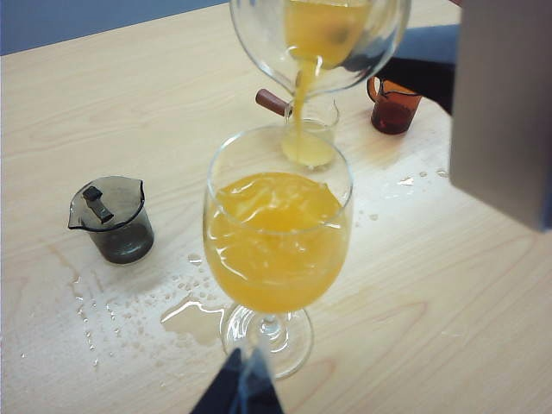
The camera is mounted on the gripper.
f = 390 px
Measured from the camera, is pixel x=104, y=305 farther than pixel x=418, y=220? Answer yes or no.
no
What distance separates pixel x=47, y=279 from the camera? Roughly is fine.
~35 cm
quick q: pixel x=369, y=268 under 28 cm from the cam? Answer yes or no.
no
